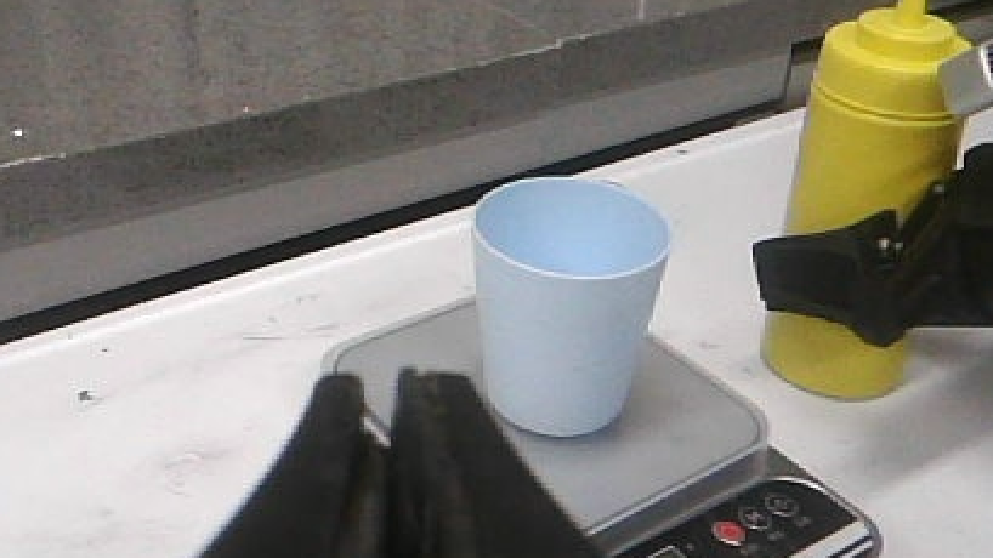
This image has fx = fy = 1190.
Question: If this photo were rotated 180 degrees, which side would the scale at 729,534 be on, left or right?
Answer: left

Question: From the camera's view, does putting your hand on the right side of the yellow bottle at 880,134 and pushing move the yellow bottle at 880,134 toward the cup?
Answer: yes

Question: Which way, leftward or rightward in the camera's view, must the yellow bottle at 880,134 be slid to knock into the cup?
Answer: leftward

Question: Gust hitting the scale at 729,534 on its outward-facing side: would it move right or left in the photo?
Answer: left

